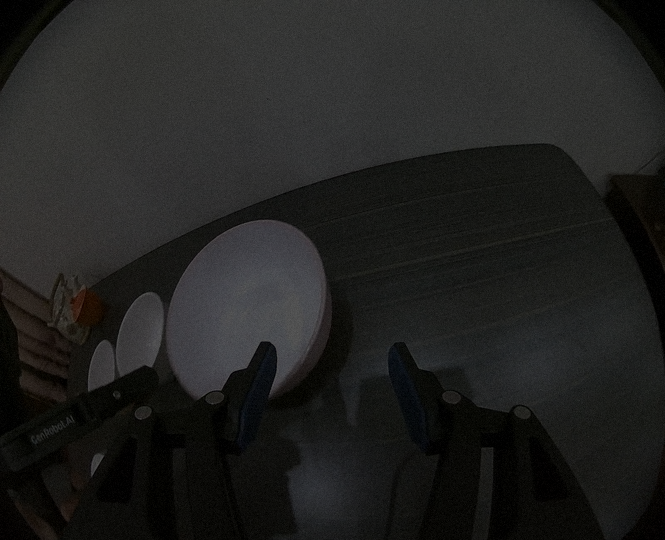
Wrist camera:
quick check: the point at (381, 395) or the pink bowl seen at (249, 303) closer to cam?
Should be the point at (381, 395).
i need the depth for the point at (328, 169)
Approximately 12.3 inches.
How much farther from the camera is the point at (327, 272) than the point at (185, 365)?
About 3.4 inches.
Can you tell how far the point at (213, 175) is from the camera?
11.6 inches.
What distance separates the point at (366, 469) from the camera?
About 6.6 inches from the camera.
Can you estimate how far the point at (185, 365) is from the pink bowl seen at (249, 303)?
Close to 3.3 inches.
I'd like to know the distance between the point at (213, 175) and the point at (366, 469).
About 14.8 inches apart.
